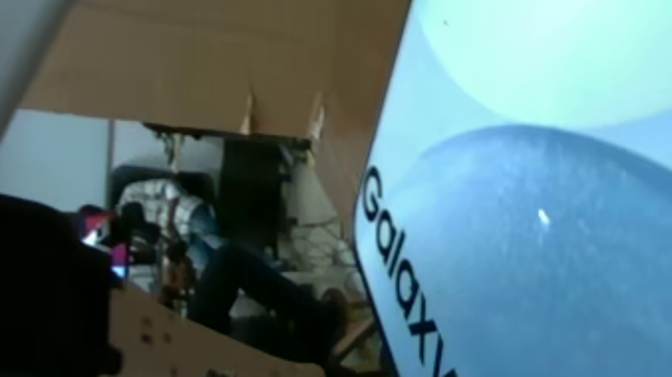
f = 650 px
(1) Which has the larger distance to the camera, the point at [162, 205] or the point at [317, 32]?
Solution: point at [162, 205]
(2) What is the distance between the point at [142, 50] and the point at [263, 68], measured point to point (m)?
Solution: 0.16
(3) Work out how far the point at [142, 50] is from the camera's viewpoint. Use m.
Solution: 0.90
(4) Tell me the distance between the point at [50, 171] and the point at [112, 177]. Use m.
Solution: 0.28
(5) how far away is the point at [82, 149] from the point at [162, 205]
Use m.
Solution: 0.51
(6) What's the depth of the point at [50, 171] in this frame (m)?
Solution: 3.39
